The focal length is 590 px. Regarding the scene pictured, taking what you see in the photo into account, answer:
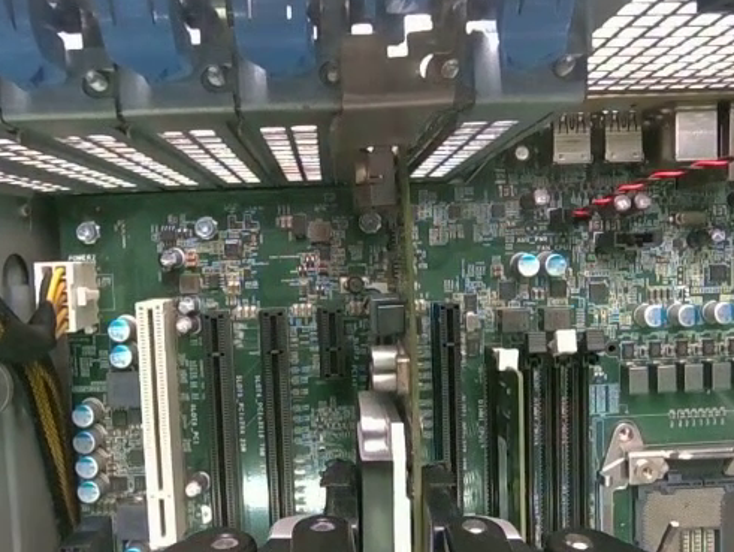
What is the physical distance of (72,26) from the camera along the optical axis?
96 millimetres

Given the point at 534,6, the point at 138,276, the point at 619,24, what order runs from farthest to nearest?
the point at 138,276 > the point at 619,24 > the point at 534,6

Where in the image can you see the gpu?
[383,445]

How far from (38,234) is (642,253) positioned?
0.219 m

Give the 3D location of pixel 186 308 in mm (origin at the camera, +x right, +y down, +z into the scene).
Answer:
(-63, 12, 203)

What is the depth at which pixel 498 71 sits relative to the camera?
104mm

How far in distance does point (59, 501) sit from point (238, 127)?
0.537 ft

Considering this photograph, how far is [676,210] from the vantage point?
22.0 centimetres

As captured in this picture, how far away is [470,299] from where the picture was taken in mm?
217

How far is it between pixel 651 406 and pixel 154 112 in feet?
0.660

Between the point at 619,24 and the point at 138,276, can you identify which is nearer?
the point at 619,24

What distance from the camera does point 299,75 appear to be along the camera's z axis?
10.2 cm

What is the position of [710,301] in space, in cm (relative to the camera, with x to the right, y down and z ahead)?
(12.9, 1.0, 22.1)

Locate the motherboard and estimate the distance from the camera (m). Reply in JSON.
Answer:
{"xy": [625, 265], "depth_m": 0.219}

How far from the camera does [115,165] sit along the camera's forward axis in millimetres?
151

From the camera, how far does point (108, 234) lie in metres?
0.209

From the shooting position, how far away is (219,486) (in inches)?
8.30

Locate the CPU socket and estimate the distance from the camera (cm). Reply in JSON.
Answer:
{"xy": [698, 504], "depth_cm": 22.1}

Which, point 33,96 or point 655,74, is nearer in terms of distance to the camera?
point 33,96

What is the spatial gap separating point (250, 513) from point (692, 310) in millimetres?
176
